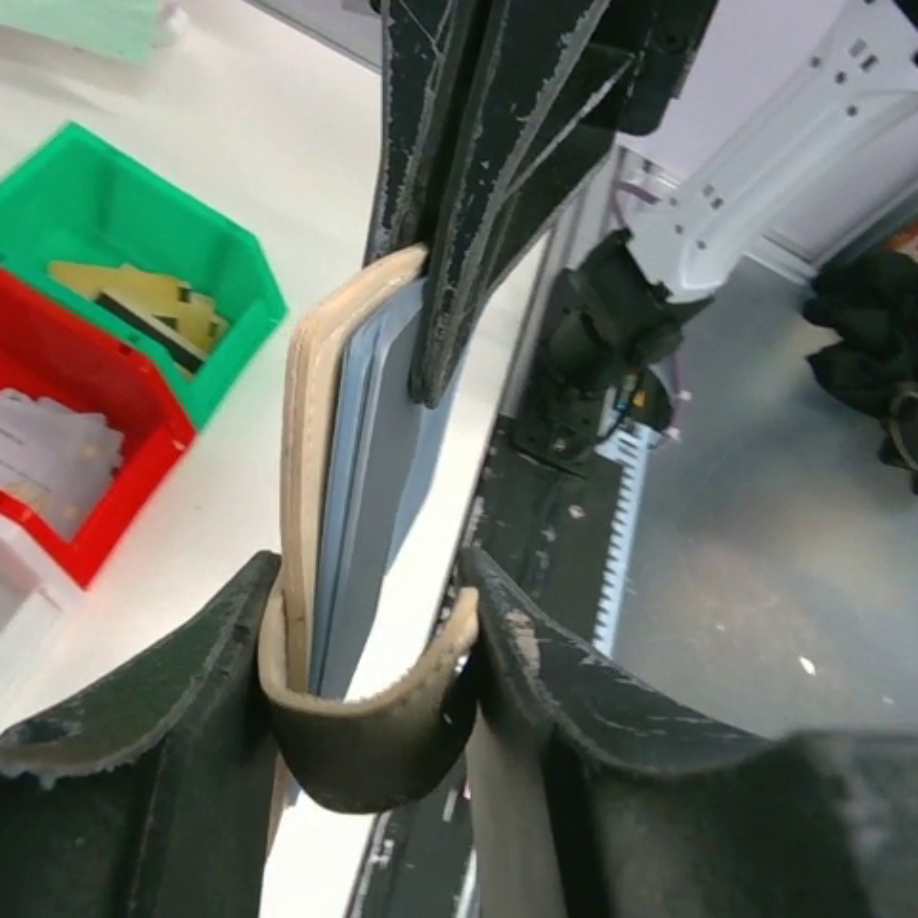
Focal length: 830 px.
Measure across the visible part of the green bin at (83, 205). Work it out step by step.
True span ≈ 18.0 cm
Opposite edges: (16, 168), (253, 353)
Span in the image = √((253 - 16)² + (353 - 168)²) = 301 px
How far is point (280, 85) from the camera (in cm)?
72.1
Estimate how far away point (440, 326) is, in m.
0.147
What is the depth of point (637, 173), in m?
0.842
